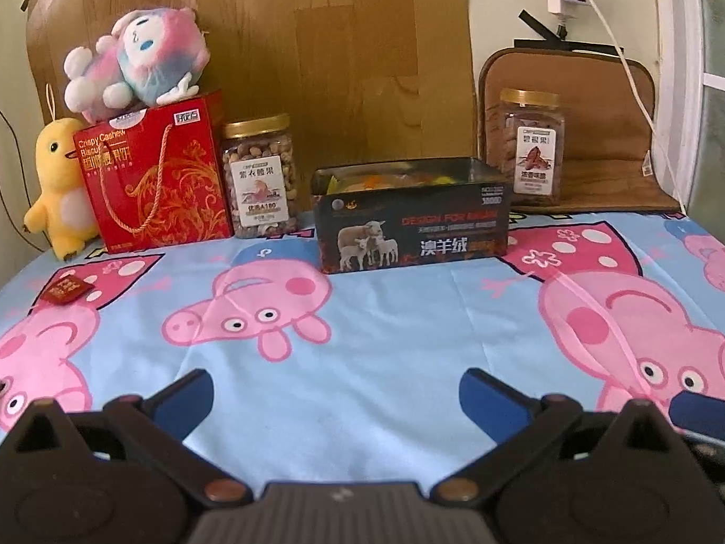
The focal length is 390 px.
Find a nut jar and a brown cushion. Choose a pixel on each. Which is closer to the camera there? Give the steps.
Nut jar: at (261, 177), depth: about 46.9 cm
Brown cushion: at (596, 130), depth: about 54.0 cm
Compare the depths: 46.9 < 54.0
Answer: nut jar
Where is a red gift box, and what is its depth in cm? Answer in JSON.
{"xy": [153, 182], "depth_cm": 47.1}
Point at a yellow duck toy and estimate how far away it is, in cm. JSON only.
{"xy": [58, 188], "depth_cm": 46.5}
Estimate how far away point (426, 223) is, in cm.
37.7
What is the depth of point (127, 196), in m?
0.48
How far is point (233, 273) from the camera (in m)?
0.42
